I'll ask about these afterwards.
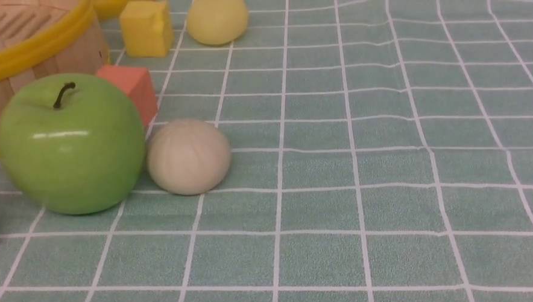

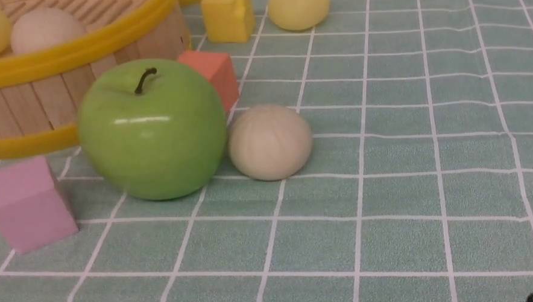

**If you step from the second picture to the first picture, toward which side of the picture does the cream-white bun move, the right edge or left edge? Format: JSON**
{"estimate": "left edge"}

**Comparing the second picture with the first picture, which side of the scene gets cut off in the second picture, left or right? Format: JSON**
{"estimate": "right"}

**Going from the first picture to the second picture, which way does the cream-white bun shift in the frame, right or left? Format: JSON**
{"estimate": "right"}

